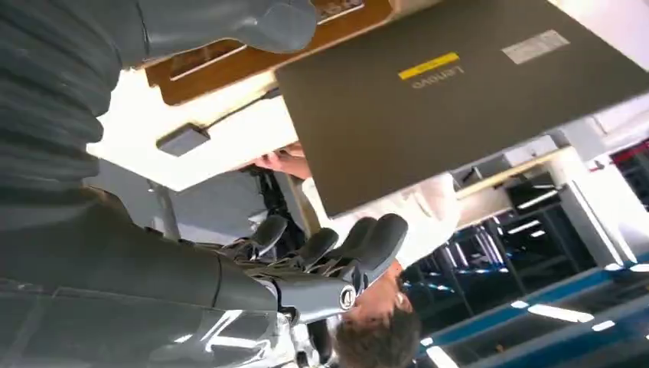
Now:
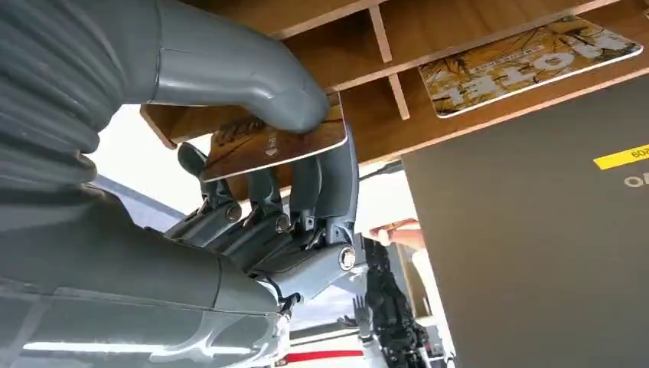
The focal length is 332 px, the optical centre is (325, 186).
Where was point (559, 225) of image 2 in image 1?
[378, 116]
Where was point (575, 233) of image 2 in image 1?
[386, 119]
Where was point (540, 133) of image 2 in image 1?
[370, 59]
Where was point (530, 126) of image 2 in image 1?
[364, 54]
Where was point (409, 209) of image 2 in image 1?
[291, 133]
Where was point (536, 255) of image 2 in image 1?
[365, 135]
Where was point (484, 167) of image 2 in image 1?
[336, 84]
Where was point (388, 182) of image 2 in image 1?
[271, 108]
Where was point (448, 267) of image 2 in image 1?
[314, 151]
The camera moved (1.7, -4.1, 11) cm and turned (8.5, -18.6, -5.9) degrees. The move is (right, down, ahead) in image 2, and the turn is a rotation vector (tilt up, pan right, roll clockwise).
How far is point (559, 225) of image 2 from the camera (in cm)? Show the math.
In image 1: (378, 116)
Lens distortion: small
Without the rotation = (378, 116) rotated by (-8.5, 18.6, 5.9) degrees = (502, 174)
Shift in x = 502 - 559 = -57 px
Pixels from centre = 502 - 325 = 177 px
Depth = (focal length · move right - pixels from centre · move ahead) / shift = (332 · 1.7 - 177 · 11) / (-57) = (564.4 - 1947) / (-57) = -1382.6 / (-57) = 24.3 cm
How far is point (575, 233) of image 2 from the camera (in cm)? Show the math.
In image 1: (386, 119)
Lens distortion: small
Without the rotation = (386, 119) rotated by (-8.5, 18.6, 5.9) degrees = (512, 178)
Shift in x = 512 - 575 = -63 px
Pixels from centre = 512 - 325 = 187 px
Depth = (focal length · move right - pixels from centre · move ahead) / shift = (332 · 1.7 - 187 · 11) / (-63) = (564.4 - 2057) / (-63) = -1492.6 / (-63) = 23.7 cm
